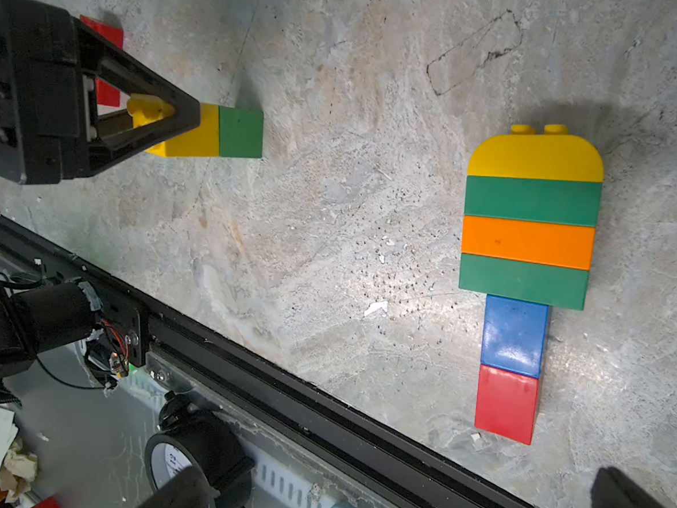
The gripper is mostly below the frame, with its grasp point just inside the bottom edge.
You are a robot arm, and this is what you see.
(1) Would you say the red lego brick at (508, 391) is less than 0.22 m from the gripper's fingertips? (Y/N)
Solution: Y
(2) In the approach direction, what's the distance between the fingertips and the green brick at (535, 283)? A rough figure will do.
Solution: 0.11 m
(3) Relative to my gripper, is the green brick at (535, 283) on the left or the right?
Solution: right
